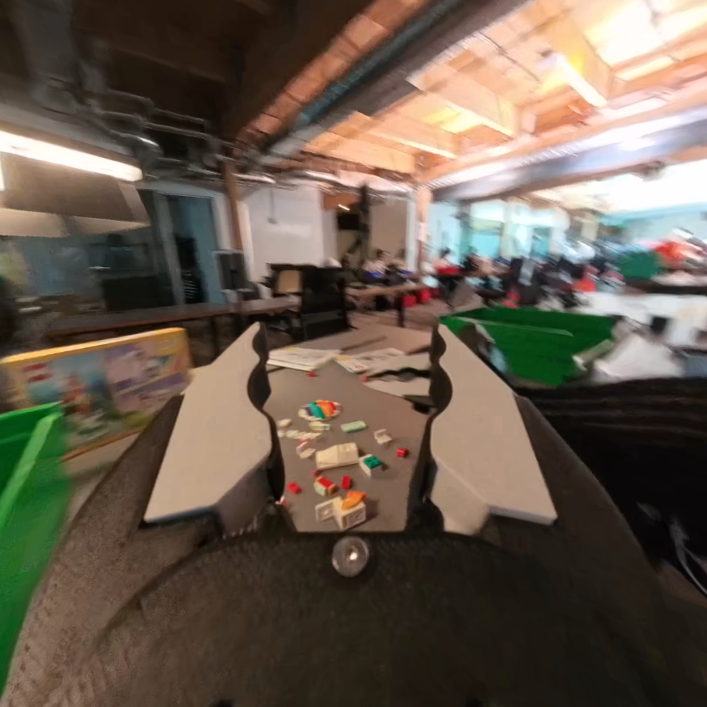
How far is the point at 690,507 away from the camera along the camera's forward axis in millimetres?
301

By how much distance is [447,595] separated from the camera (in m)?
0.046

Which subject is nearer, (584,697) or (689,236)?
(584,697)

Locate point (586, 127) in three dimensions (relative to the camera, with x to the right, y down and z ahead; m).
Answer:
(3.672, -3.562, 4.677)

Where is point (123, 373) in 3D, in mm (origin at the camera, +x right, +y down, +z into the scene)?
(-332, 28, 428)

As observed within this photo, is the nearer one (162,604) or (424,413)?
(162,604)

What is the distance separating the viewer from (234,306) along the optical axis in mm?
2594

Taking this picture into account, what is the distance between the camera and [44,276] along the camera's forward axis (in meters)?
4.507

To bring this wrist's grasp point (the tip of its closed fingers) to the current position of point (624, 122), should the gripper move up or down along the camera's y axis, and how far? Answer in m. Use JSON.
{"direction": "up", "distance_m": 3.320}

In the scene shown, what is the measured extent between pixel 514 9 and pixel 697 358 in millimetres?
2488

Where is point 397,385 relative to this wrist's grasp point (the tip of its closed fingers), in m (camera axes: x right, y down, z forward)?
(0.061, 0.060, 0.260)

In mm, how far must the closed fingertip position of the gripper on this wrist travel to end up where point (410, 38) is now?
3271

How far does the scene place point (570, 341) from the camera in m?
0.488

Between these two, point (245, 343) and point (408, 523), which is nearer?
point (245, 343)

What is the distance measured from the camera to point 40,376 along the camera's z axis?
14.43 inches

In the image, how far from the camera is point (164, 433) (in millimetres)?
77

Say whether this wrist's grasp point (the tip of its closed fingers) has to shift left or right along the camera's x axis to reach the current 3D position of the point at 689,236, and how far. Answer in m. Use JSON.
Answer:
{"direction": "right", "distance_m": 4.315}

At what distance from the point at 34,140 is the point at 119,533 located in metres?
0.602

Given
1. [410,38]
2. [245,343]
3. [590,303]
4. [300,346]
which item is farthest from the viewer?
[410,38]

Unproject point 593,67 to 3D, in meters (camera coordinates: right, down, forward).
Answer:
(3.091, -3.689, 3.822)

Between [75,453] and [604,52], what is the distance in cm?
636.4

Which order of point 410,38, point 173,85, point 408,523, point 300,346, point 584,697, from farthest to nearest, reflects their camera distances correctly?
point 173,85 > point 410,38 > point 300,346 > point 408,523 > point 584,697

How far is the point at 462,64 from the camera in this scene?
387.1cm

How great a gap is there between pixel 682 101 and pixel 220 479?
664.3 cm

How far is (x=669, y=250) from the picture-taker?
3.762 meters

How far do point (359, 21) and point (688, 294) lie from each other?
429.3 centimetres

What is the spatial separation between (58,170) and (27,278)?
5.593 m
